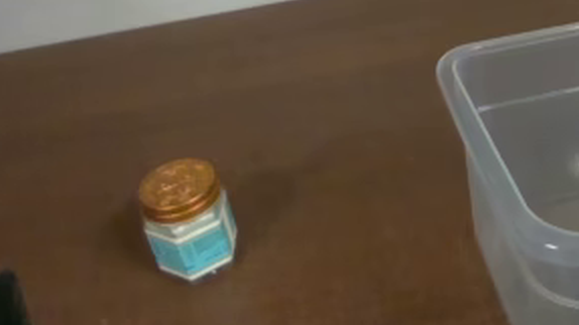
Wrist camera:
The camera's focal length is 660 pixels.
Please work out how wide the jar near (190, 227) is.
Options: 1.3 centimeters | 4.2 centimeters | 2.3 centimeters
4.2 centimeters
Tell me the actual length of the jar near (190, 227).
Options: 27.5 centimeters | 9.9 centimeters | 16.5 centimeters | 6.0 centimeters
6.0 centimeters
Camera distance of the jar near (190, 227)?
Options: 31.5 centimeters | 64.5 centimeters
31.5 centimeters
